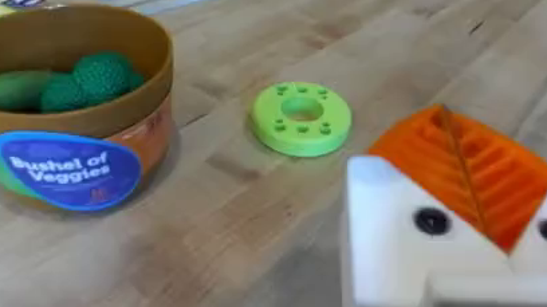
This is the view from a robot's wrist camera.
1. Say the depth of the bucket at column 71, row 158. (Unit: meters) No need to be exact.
0.30 meters.
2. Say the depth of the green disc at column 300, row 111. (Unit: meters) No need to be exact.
0.45 meters.
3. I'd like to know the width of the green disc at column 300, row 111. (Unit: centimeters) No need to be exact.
9 centimeters.
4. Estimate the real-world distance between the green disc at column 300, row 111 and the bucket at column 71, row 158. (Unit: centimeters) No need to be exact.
20 centimeters.
